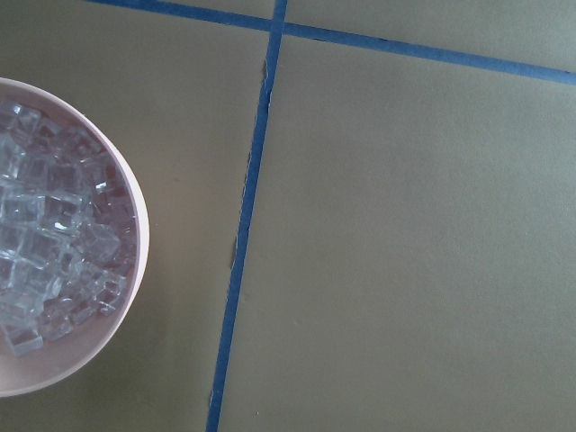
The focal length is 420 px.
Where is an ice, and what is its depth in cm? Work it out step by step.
Pixel: (13, 153)
Endpoints: (12, 139), (12, 178)
Apparent size = 178 - 139 = 39 px
True size: about 2.8 cm
Depth = focal length * true size / apparent size = 420 * 2.8 / 39 = 30.2 cm
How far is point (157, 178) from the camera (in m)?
0.353
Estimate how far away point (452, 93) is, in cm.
35.3
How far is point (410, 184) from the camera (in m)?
0.356
